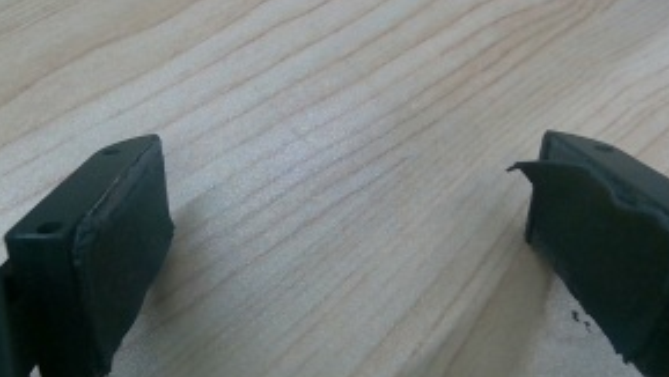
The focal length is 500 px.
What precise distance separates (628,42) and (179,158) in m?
0.114

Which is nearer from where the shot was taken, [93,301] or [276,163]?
[93,301]

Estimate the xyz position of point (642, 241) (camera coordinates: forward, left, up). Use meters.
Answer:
(0.070, -0.042, -0.007)

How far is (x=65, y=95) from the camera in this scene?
0.378ft

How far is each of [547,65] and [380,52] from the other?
4.1 cm

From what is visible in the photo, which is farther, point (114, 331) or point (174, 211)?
point (174, 211)

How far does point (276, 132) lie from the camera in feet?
0.373

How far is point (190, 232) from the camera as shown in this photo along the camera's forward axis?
0.104 meters

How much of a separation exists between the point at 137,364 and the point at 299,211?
4.3 cm

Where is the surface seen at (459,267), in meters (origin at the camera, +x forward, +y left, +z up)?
(0.104, -0.025, -0.016)

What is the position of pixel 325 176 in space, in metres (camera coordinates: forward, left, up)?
(0.110, 0.002, 0.003)

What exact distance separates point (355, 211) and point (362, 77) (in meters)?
0.034

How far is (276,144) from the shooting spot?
0.113 metres

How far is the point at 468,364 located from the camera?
0.316 feet

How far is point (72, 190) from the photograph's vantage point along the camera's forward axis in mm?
73

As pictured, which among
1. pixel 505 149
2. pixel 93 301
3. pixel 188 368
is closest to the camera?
pixel 93 301

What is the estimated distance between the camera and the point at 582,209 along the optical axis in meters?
0.082

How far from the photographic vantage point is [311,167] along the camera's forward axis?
0.363ft

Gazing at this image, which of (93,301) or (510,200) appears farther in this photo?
(510,200)

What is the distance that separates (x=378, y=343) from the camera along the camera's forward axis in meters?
0.097

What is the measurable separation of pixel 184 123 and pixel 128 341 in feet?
0.158

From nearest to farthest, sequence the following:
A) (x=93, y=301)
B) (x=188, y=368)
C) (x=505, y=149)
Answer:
(x=93, y=301) < (x=188, y=368) < (x=505, y=149)

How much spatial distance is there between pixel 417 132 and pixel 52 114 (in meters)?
0.084
